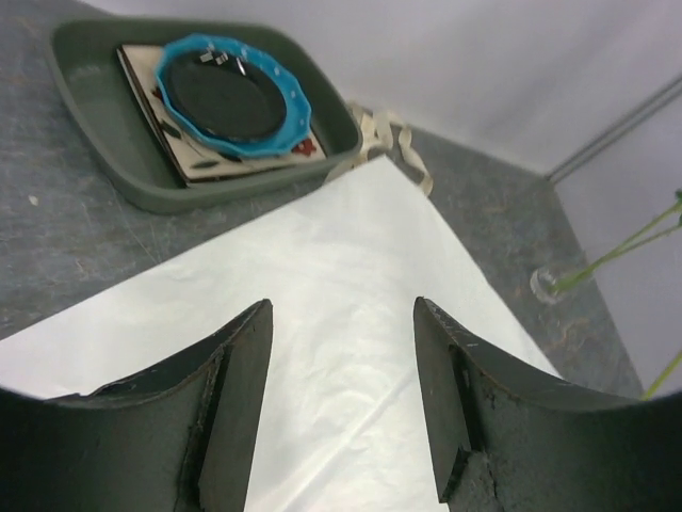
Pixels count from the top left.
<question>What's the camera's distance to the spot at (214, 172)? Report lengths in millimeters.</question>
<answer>478 mm</answer>
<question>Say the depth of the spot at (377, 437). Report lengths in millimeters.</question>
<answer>450 mm</answer>
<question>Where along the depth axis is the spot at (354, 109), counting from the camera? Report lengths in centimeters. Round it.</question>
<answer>72 cm</answer>
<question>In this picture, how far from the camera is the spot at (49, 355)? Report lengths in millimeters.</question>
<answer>342 mm</answer>
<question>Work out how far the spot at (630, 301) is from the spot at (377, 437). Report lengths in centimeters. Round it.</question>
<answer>67 cm</answer>
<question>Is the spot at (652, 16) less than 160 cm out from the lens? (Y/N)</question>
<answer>Y</answer>
